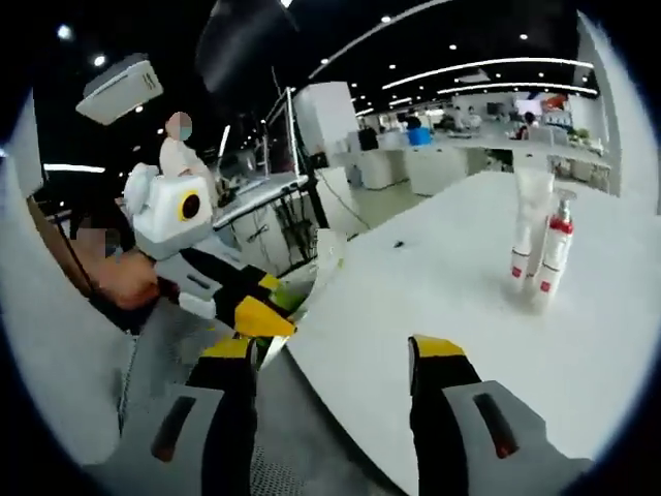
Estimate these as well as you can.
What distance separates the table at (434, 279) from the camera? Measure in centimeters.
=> approximately 34.9 centimeters
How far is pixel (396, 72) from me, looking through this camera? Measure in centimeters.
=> approximately 385.5 centimeters
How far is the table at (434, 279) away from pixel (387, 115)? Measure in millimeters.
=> approximately 5662 millimeters
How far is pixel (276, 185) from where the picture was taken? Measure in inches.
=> approximately 21.6 inches
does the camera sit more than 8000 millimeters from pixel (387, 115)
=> nope
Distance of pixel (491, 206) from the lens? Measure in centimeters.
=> approximately 52.6 centimeters
